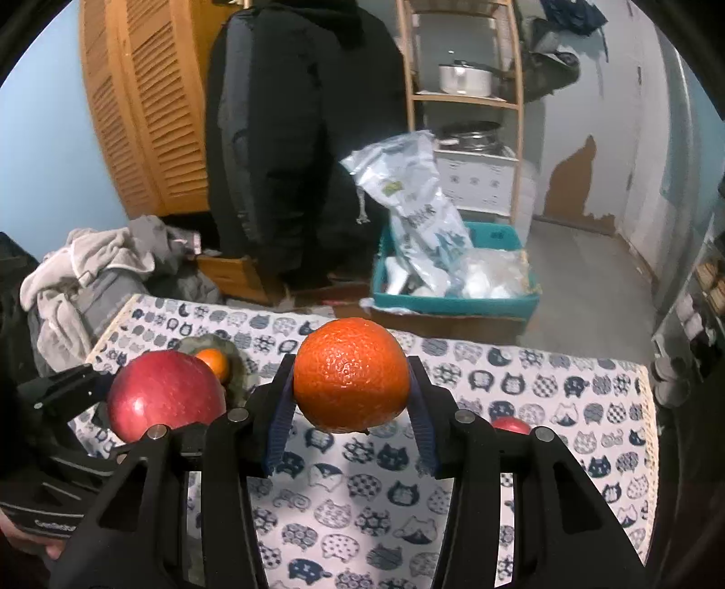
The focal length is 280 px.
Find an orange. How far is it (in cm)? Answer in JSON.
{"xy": [351, 375], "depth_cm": 9.0}
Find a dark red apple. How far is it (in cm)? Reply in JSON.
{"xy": [170, 387], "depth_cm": 11.3}
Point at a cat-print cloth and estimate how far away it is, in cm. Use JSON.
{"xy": [351, 512], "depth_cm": 25.8}
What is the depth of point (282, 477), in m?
0.281
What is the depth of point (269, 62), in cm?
42.8
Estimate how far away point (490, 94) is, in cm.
56.1
